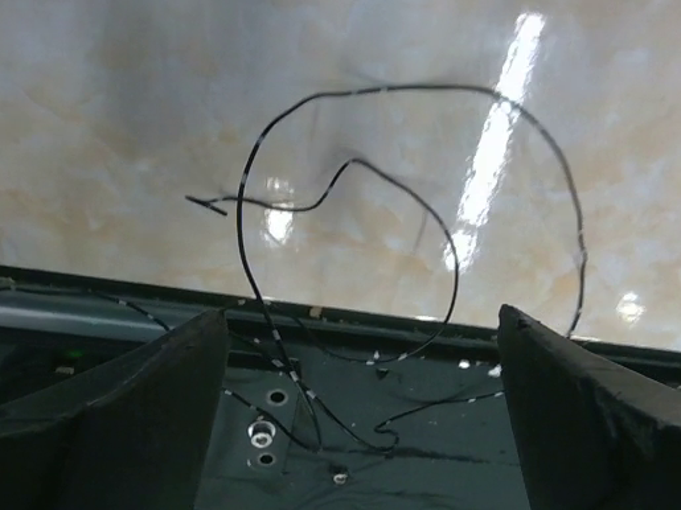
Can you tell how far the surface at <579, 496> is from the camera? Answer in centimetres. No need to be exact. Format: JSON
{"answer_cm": 9}

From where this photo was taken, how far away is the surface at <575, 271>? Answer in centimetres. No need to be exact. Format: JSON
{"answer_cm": 23}

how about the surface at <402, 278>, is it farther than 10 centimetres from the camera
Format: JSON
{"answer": true}

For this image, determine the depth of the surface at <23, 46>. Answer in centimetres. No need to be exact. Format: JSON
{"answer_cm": 18}

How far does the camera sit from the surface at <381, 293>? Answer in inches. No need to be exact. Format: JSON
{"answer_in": 9}

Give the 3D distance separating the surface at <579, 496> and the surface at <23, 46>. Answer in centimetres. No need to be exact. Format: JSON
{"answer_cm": 21}

